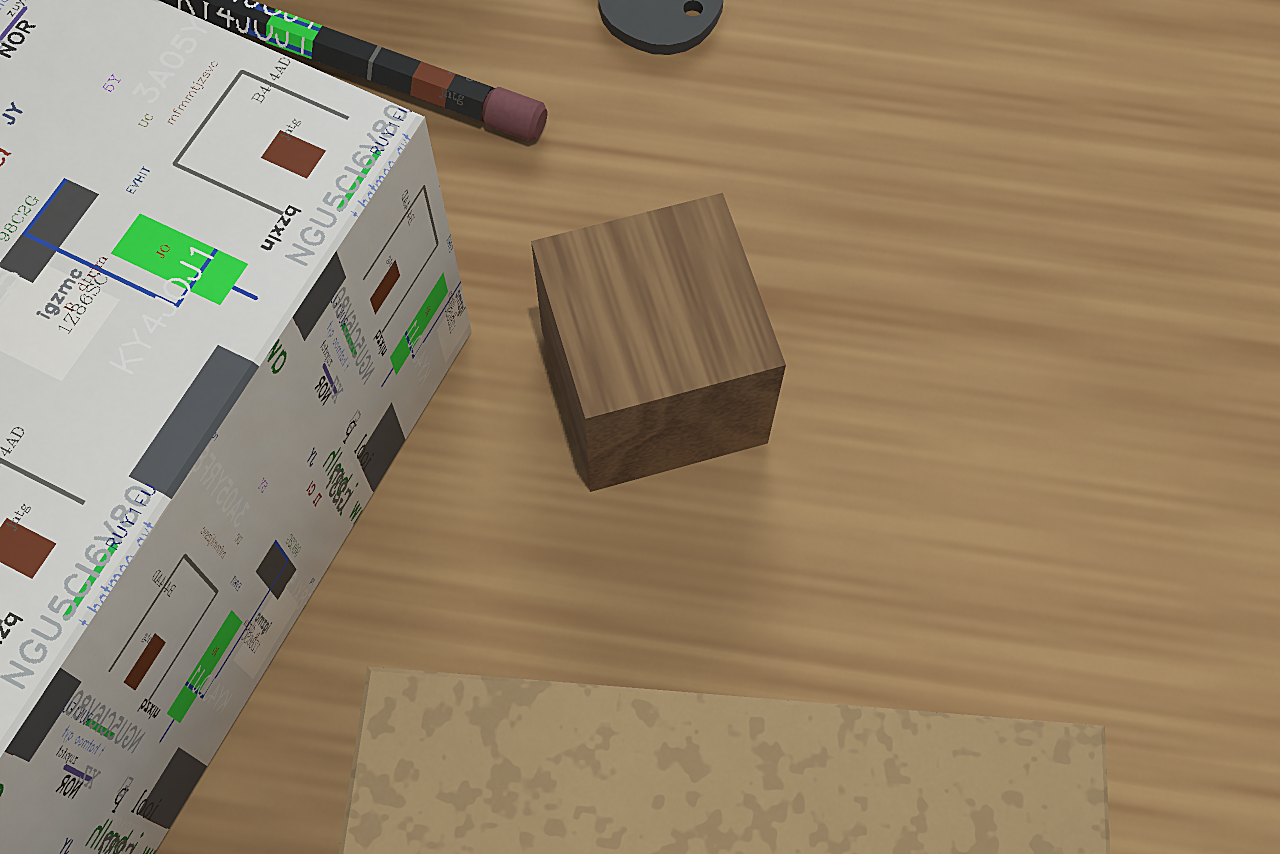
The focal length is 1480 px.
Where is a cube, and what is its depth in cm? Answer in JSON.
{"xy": [658, 340], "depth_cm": 23.8}
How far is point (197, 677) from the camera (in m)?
0.223
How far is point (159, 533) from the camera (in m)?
0.190
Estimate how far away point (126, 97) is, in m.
0.211
